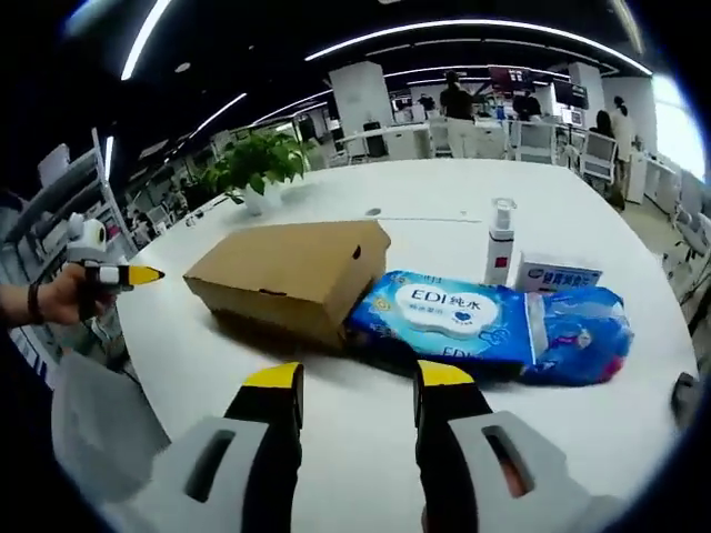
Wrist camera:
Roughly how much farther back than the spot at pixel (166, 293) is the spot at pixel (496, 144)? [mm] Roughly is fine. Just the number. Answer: 1709
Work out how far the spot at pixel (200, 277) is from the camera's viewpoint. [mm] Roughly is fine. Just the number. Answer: 292
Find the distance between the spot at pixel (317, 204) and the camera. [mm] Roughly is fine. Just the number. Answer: 701
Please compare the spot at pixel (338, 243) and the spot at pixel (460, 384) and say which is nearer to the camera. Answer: spot at pixel (460, 384)
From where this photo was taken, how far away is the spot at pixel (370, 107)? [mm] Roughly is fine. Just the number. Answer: 4732
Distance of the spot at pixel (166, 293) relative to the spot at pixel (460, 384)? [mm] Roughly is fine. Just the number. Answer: 700
